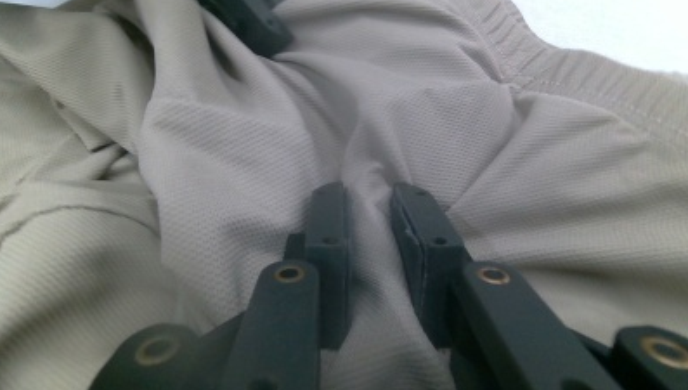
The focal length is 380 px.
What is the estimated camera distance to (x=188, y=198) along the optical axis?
92 millimetres

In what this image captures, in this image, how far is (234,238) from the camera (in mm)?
90

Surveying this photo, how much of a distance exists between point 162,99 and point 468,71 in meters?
0.114

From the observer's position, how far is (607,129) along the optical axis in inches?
5.28

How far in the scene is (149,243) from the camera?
11.6 cm

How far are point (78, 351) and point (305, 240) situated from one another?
0.072 meters

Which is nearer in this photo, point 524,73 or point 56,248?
point 56,248

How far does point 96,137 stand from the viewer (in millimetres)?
148

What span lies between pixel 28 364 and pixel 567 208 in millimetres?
153

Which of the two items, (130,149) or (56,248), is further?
(130,149)

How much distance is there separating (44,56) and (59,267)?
3.57 inches

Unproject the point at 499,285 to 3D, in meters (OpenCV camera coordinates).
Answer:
(0.028, 0.016, 0.069)

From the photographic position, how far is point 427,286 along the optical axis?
0.263 ft

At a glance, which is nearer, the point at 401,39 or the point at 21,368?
the point at 21,368

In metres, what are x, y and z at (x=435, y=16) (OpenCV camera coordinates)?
(0.040, -0.078, 0.164)

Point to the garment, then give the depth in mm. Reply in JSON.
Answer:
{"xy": [229, 158], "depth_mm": 103}

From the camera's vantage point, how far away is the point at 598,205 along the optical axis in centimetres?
11.6

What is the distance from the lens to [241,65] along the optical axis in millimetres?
139
